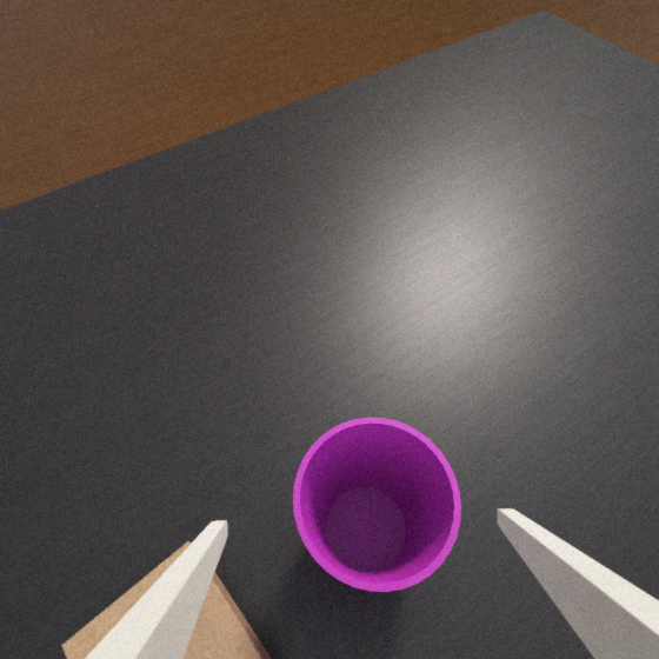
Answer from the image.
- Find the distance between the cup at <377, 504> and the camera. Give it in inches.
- Close to 10.7 in.
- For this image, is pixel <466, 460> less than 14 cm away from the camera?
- No.
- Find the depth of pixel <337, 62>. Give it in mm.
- About 2381 mm from the camera.
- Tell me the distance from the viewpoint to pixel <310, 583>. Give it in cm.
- Roughly 25.2 cm.
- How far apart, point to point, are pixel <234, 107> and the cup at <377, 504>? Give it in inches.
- roughly 89.0 in
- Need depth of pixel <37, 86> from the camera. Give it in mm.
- 2265 mm.
